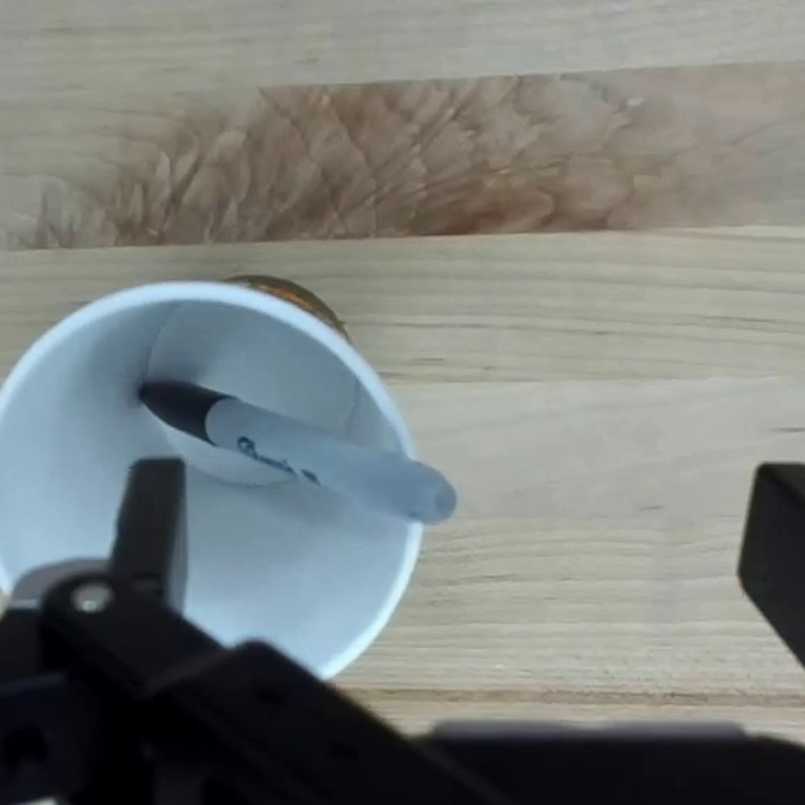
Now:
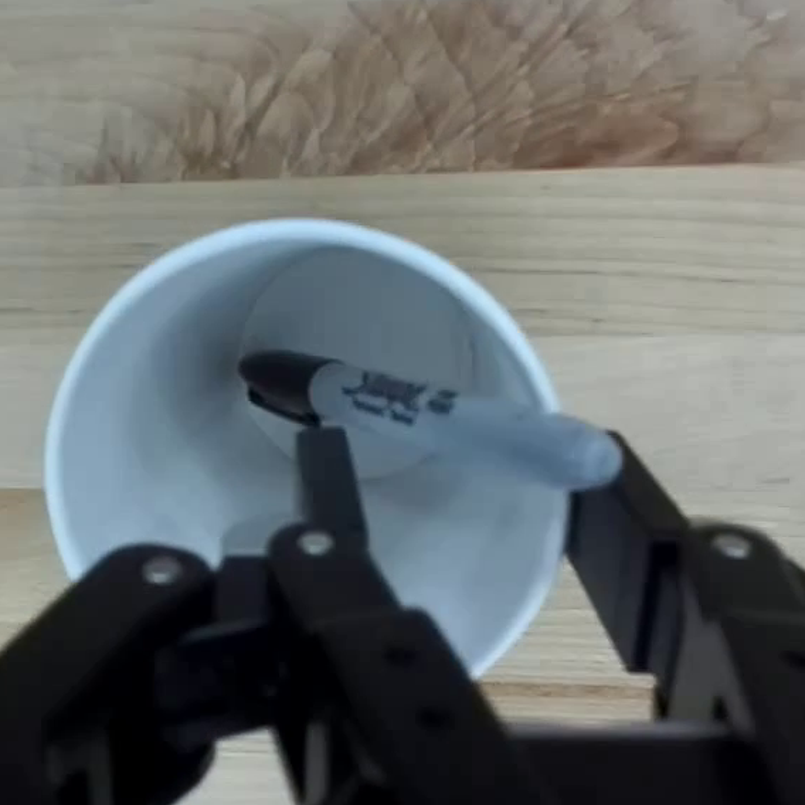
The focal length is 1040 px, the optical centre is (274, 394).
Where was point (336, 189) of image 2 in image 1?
[255, 253]
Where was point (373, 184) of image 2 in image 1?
[287, 249]
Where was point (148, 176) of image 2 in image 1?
[84, 242]
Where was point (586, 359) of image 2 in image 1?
[479, 402]
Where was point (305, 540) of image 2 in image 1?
on the gripper
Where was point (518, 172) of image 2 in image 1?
[414, 238]
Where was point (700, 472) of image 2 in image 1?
[584, 501]
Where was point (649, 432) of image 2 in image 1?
[538, 466]
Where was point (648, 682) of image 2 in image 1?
[543, 688]
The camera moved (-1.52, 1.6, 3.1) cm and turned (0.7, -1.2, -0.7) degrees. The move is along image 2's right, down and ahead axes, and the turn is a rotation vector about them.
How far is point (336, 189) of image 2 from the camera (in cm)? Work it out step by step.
Match in image 1: (255, 253)
Lens distortion: small
With the camera's turn undone = (255, 253) rotated by (-0.7, 1.2, 0.7) degrees = (278, 266)
Shift in y = 266 - 189 = 77 px
Pixels from centre = 266 - 394 = -128 px
Depth = (focal length · move down - pixels from centre · move ahead) / shift = (1040 · 1.6 - (-128) · 3.1) / 77 = (1664 - (-396.8)) / 77 = 2060.8 / 77 = 26.8 cm
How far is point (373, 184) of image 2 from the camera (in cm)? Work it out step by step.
Match in image 1: (287, 249)
Lens distortion: small
With the camera's turn undone = (287, 249) rotated by (-0.7, 1.2, 0.7) degrees = (310, 262)
Shift in y = 262 - 184 = 78 px
Pixels from centre = 262 - 394 = -132 px
Depth = (focal length · move down - pixels from centre · move ahead) / shift = (1040 · 1.6 - (-132) · 3.1) / 78 = (1664 - (-409.2)) / 78 = 2073.2 / 78 = 26.6 cm
